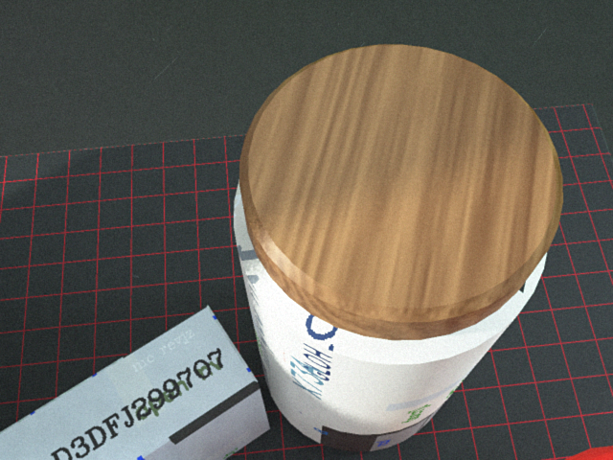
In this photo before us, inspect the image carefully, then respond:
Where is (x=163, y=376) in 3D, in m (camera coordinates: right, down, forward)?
(-0.040, 0.041, 0.188)

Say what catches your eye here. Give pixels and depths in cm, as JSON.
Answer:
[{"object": "jar", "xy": [388, 235], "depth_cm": 12.9}]

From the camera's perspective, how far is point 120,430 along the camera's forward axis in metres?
0.182

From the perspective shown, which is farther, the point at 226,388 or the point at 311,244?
the point at 226,388

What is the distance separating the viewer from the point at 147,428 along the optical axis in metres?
0.182

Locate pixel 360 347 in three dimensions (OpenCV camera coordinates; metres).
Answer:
(0.011, 0.024, 0.138)

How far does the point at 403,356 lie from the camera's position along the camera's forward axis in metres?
0.138

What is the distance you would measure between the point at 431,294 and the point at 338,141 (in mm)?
37

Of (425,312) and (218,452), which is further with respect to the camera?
(218,452)

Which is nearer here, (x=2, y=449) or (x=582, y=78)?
(x=2, y=449)

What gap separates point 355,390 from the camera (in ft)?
0.532

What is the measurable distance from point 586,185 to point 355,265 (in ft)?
0.682

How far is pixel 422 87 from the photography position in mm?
145

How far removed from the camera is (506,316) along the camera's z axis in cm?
14.2

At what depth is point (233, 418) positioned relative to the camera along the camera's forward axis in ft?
0.669

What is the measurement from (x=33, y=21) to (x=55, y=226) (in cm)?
105.9

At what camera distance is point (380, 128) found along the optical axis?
0.460 feet

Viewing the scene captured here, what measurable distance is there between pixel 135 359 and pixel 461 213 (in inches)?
4.15
